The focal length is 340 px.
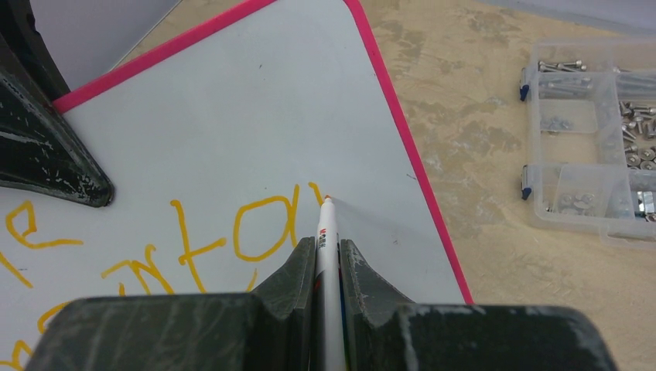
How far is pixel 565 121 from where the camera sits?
0.336 m

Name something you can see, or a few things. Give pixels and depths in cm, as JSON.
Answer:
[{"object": "white orange-tipped marker", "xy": [325, 233], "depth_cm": 14.3}]

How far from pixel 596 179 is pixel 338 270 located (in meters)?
0.277

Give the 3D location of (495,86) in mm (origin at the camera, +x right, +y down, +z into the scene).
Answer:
(184, -119, 381)

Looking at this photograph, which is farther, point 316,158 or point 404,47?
point 404,47

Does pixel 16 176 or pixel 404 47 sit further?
pixel 404 47

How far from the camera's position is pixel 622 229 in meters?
0.261

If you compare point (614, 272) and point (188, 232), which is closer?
point (188, 232)

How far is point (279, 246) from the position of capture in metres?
0.191

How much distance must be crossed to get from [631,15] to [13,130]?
555mm

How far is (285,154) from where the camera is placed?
0.173 m

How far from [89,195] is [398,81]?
0.349 metres

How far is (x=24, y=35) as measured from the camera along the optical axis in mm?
138

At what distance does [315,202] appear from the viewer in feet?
0.608

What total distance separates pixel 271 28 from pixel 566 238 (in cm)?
30.2

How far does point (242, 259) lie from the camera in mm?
189

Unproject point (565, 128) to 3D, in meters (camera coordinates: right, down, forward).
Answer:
(0.232, -0.062, 0.334)

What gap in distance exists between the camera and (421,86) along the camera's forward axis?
40.2cm
